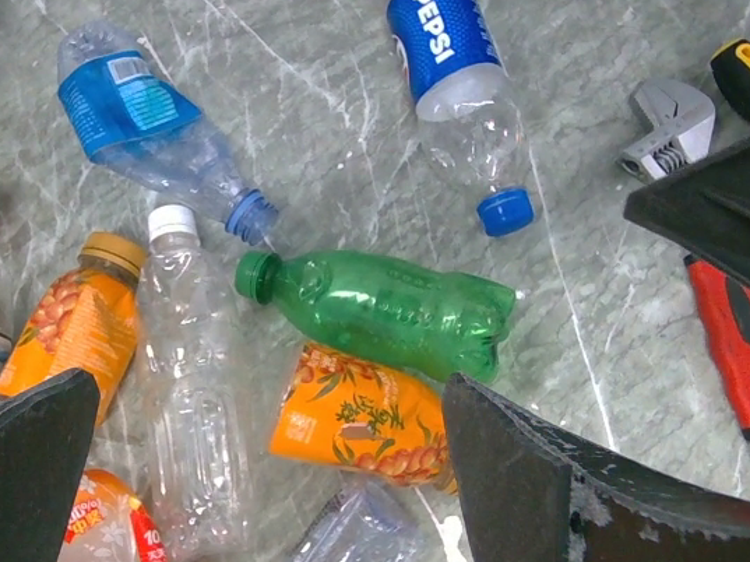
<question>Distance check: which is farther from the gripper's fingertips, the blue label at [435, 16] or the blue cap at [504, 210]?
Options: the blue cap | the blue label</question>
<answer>the blue label</answer>
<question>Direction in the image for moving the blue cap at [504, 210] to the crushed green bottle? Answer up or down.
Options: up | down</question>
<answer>down</answer>
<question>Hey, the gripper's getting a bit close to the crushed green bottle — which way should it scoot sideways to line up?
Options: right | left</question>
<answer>right</answer>
